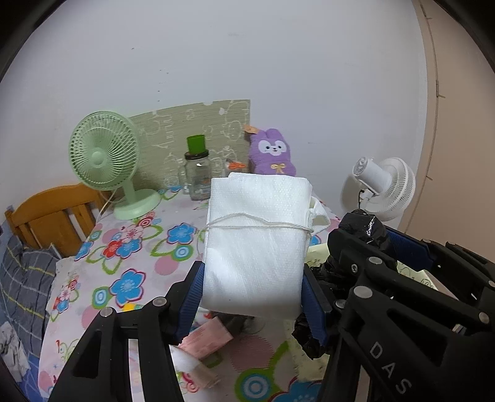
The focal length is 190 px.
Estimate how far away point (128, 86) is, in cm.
42.4
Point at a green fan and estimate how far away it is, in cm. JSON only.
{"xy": [104, 147], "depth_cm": 32.9}
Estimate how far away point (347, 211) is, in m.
0.915
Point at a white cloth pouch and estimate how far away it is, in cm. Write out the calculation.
Pixel: (262, 221)
Endpoints: (205, 238), (307, 250)
Size in the image = √((307 - 205)² + (250 - 238)²) = 103 px
Real size ≈ 6.3 cm
Depth = focal length · real size / size in the image = 190 · 6.3 / 103 = 11.6 cm
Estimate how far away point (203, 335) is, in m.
0.207
